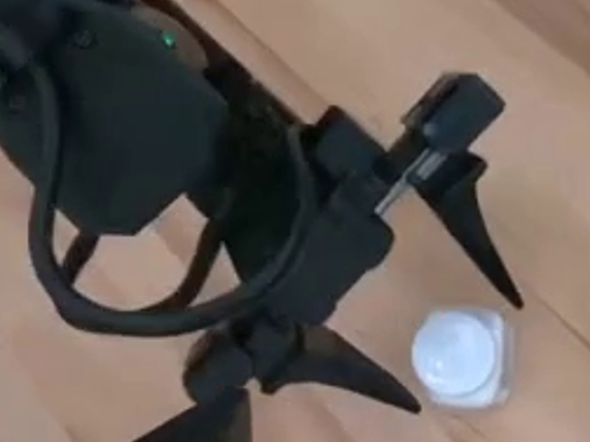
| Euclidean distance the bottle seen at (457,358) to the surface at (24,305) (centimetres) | 33.4 |
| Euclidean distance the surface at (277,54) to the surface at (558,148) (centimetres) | 19.2 |
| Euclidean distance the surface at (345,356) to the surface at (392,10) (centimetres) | 24.4 |
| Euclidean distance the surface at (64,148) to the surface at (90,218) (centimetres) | 2.2 |
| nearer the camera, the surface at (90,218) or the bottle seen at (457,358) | surface at (90,218) |
